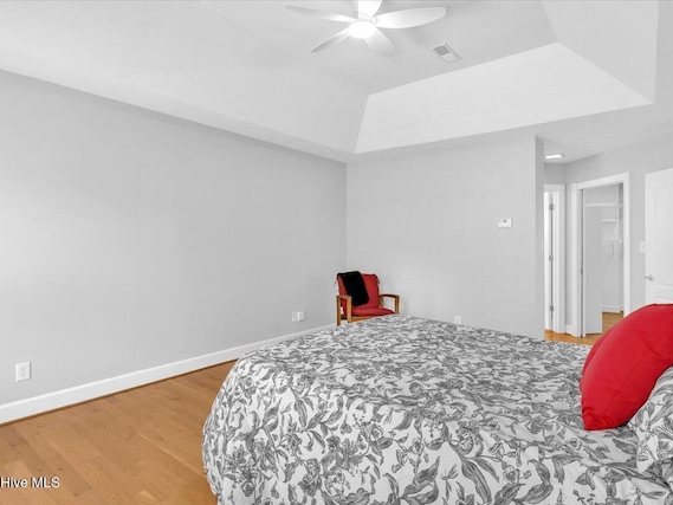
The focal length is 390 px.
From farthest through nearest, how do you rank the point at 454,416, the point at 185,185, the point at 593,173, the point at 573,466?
the point at 593,173 > the point at 185,185 > the point at 454,416 > the point at 573,466

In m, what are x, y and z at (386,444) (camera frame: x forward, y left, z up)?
(1.46, -0.18, -0.71)

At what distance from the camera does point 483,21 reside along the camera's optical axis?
118 inches

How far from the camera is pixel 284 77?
366cm

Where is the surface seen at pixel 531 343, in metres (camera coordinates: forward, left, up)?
(2.46, -1.22, -0.57)

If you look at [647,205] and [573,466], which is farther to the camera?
[647,205]

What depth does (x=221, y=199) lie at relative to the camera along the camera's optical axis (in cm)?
427

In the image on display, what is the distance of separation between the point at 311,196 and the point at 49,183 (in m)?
2.99

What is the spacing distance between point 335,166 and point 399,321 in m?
3.21

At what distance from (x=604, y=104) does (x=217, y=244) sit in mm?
3871

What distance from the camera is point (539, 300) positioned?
14.1 feet

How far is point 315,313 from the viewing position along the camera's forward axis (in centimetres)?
540

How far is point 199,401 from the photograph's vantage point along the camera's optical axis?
128 inches

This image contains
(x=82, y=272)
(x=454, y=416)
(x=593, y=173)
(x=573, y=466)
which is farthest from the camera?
(x=593, y=173)

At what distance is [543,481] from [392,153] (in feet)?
14.1

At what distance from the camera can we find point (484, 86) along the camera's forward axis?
3.80 m

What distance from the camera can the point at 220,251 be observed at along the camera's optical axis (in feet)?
14.0

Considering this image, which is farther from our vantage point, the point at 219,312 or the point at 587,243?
the point at 587,243

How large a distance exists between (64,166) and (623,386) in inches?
149

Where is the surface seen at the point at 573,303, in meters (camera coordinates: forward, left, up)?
(5.38, -3.22, -0.69)

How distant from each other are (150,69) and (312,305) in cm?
341

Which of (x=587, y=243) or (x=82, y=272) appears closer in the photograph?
(x=82, y=272)

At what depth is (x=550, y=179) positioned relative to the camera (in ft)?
18.0
